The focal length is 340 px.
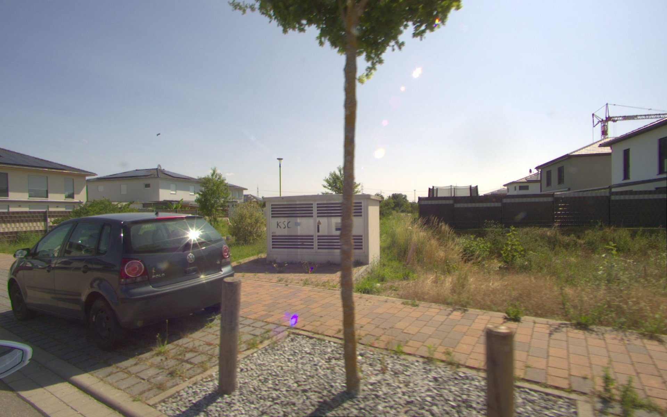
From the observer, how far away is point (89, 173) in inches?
1458

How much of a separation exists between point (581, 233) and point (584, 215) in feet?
4.14

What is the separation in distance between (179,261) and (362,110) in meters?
2.82

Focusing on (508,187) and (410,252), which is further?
(508,187)

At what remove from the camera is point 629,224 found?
17.2 metres

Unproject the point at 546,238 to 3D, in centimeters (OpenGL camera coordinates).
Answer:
(1010, -107, -1622)

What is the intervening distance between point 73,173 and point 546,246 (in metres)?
41.9

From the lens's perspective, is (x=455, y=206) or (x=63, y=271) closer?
(x=63, y=271)

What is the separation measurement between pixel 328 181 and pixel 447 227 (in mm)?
12775

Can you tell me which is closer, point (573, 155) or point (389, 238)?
point (389, 238)

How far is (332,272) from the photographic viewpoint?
769 cm

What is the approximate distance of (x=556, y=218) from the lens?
18.1 m

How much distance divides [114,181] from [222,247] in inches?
1972

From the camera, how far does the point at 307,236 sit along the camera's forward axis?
29.1ft

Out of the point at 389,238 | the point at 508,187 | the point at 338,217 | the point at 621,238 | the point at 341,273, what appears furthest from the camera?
the point at 508,187

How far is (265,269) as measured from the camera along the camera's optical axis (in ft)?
27.5

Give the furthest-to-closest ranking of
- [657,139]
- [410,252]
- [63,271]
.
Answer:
[657,139], [410,252], [63,271]

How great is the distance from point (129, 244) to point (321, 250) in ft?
18.1

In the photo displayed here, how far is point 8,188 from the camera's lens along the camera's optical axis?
30.5m

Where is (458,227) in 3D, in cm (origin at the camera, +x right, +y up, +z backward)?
(711, -67, -1958)

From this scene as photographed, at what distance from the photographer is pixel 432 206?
20.0m

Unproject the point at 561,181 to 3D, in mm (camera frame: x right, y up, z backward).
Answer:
(24667, 3464, -36970)

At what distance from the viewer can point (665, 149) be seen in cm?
2182
